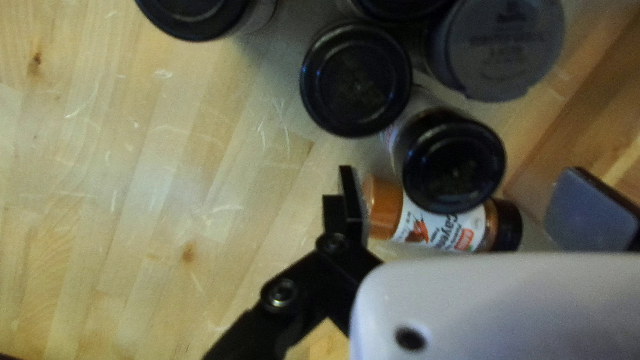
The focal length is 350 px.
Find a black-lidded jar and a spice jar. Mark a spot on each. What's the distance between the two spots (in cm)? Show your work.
Black-lidded jar: at (356, 79), depth ≈ 13.3 cm
Spice jar: at (445, 148), depth ≈ 14.5 cm
Offset in the image plane ≈ 4.6 cm
Depth offset = 14.5 − 13.3 = 1.2 cm
Straight-line distance = √(offset in the image plane² + depth offset²) = √(4.6² + 1.2²) = 4.8 cm
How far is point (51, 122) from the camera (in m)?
0.252
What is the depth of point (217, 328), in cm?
33.0
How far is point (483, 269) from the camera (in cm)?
8.7
